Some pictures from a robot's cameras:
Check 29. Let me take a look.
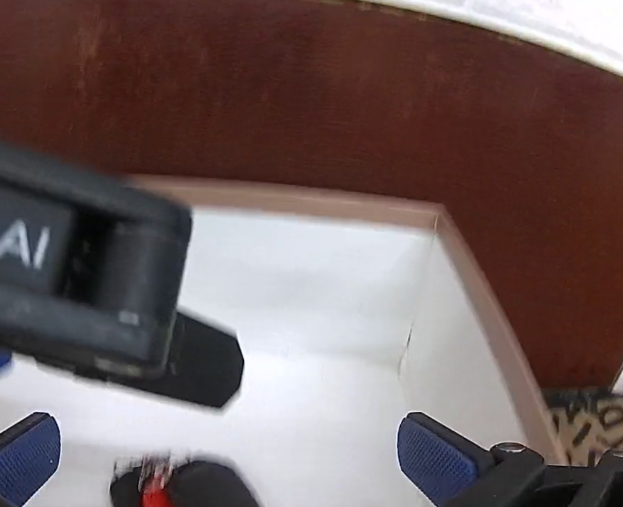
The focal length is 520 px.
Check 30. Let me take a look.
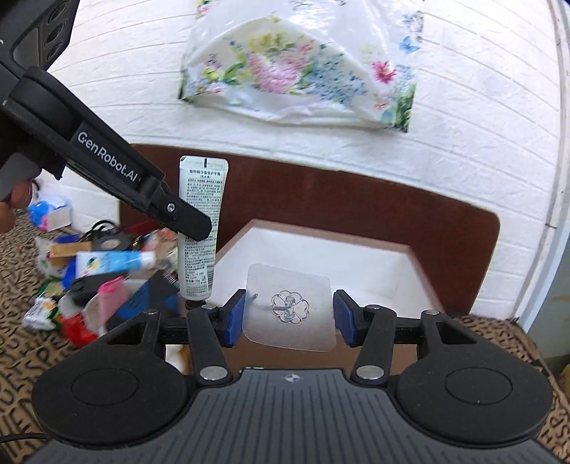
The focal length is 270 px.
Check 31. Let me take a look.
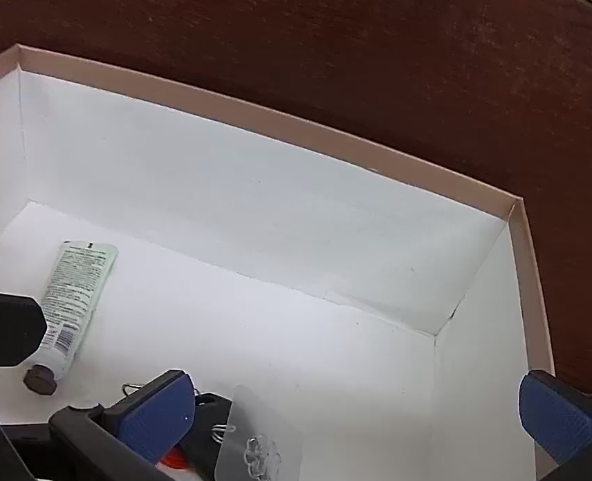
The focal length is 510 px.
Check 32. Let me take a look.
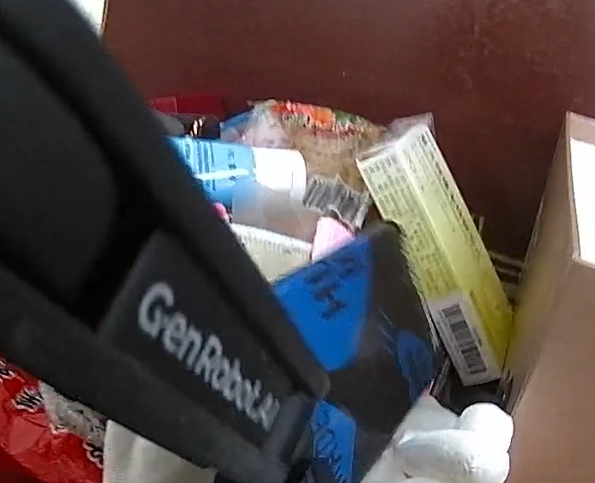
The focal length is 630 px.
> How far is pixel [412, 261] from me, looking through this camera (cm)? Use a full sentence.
The camera is separated from pixel [412, 261] by 28.3 centimeters.
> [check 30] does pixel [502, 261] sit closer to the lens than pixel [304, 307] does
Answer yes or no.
No.
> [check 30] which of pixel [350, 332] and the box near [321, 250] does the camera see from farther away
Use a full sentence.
Measured from the camera, the farther of pixel [350, 332] and the box near [321, 250] is the box near [321, 250].
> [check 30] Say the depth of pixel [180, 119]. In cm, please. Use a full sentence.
Pixel [180, 119] appears at a camera distance of 50.0 centimeters.
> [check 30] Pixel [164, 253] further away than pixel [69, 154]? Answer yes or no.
Yes.
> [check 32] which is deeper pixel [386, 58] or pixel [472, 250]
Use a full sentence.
Of the two, pixel [386, 58] and pixel [472, 250], the farther is pixel [386, 58].
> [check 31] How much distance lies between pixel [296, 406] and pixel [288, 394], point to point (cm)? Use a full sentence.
The distance from pixel [296, 406] to pixel [288, 394] is 0.9 centimeters.
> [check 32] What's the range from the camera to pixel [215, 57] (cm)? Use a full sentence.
The estimated depth of pixel [215, 57] from the camera is 46.4 centimeters.
